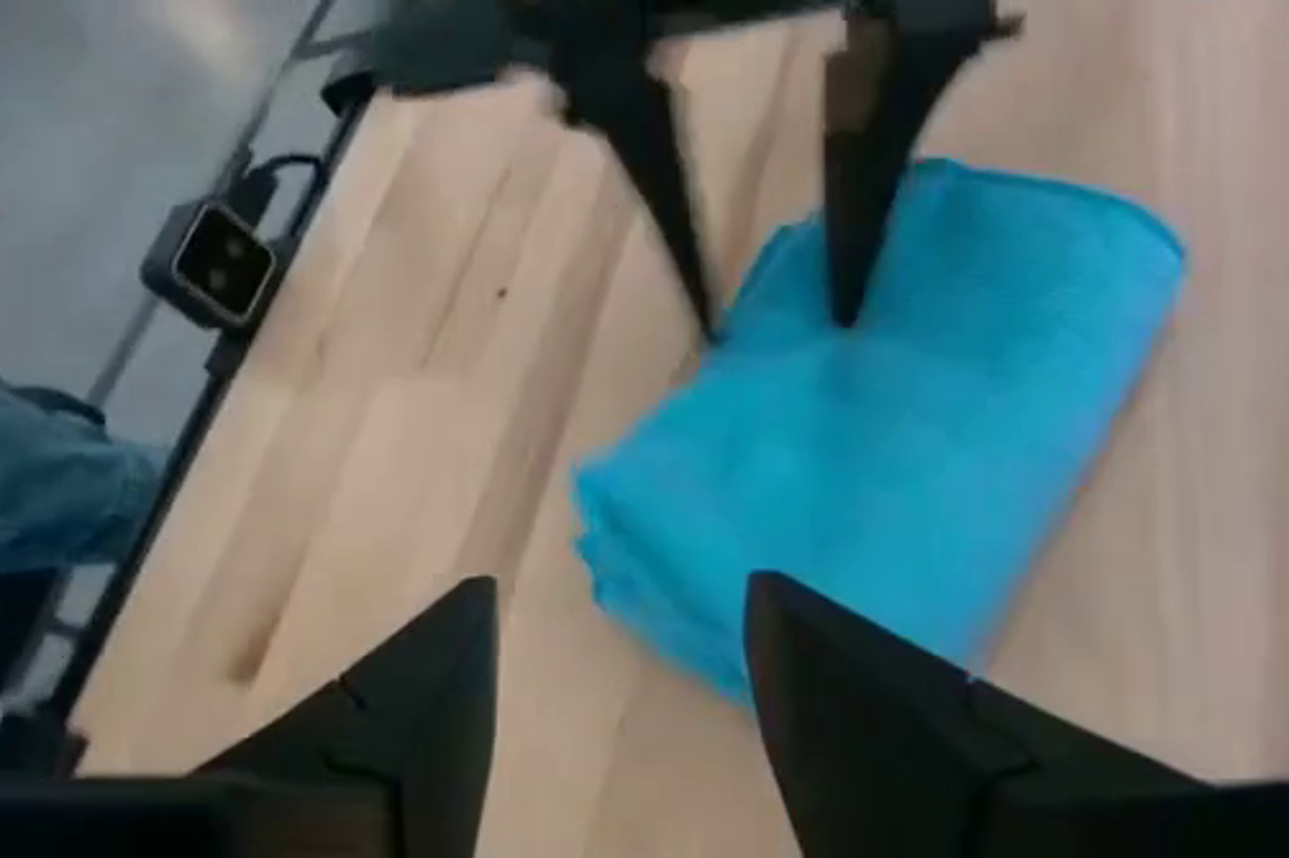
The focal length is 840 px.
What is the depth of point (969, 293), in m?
0.213
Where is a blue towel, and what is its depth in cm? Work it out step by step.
Position in the image: (862, 459)
Edge pixels: (687, 669), (1086, 190)
Span in the image = sqrt((1086 - 687)^2 + (669 - 190)^2) = 623 px
Real span ≈ 15.6 cm
Depth = focal length * real span / span in the image = 840 * 15.6 / 623 = 21.0 cm
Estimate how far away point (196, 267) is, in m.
0.372
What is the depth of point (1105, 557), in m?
0.201
